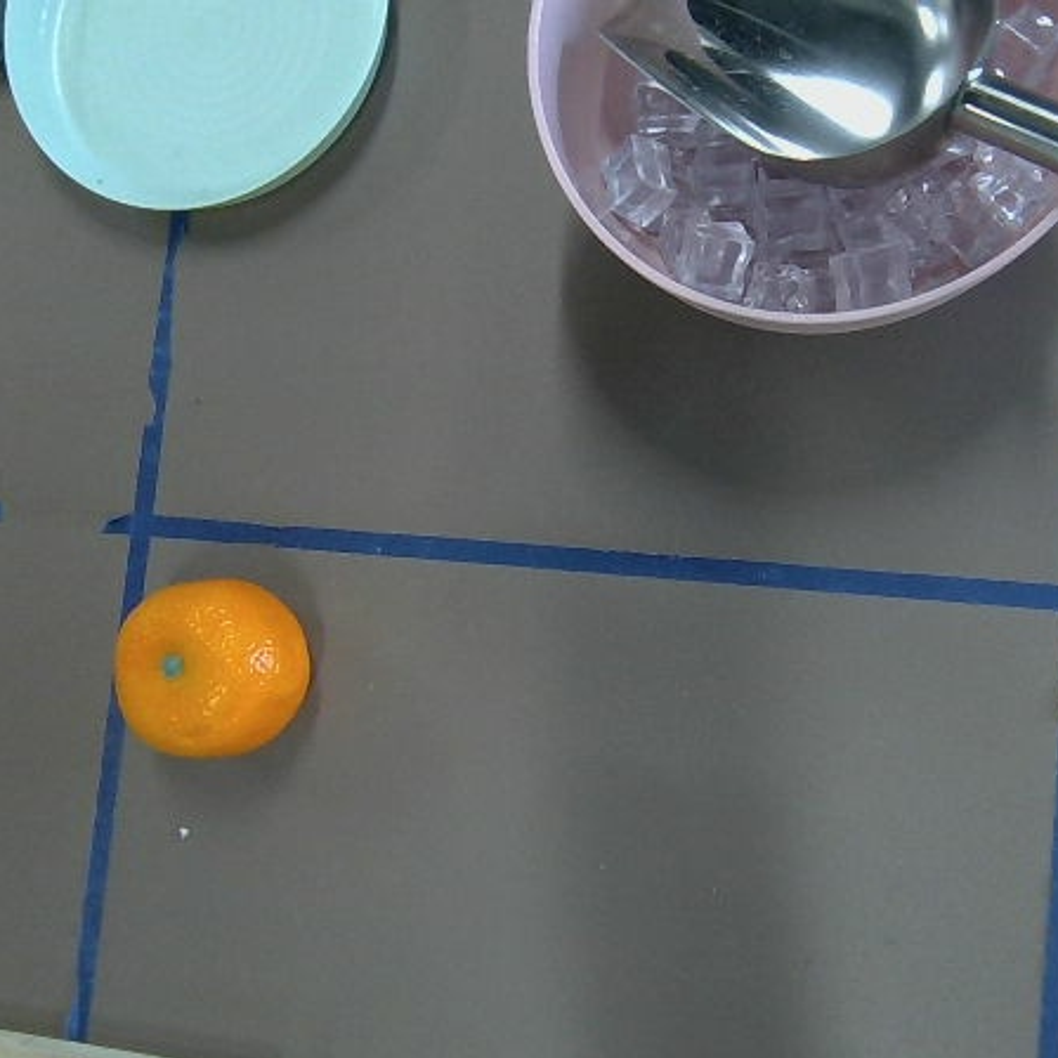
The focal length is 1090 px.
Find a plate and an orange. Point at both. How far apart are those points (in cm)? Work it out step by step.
Plate: at (168, 105), depth ≈ 50.1 cm
Orange: at (209, 660), depth ≈ 42.3 cm
Offset across the image ≈ 25.3 cm
Depth offset = 50.1 - 42.3 = 7.8 cm
Distance = √(offset across the image² + depth offset²) = √(25.3² + 7.8²) = 26.5 cm
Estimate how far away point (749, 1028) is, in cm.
43.1
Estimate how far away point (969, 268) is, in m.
0.374
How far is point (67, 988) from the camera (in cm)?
47.9
